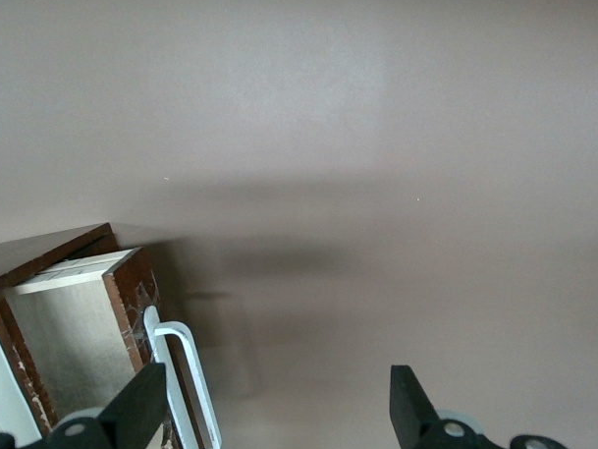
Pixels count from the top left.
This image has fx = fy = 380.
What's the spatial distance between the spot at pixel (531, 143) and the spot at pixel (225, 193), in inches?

Approximately 15.8 in.

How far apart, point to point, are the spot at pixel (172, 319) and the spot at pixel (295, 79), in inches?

Approximately 14.5 in.

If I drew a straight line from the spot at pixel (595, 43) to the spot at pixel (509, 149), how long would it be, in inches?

Approximately 5.9 in.

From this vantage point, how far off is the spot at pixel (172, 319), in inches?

Approximately 21.5 in.

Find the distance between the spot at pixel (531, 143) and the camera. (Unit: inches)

Approximately 19.1 in.

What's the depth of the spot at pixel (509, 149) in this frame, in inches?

Approximately 19.2 in.

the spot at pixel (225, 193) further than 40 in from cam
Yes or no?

No.

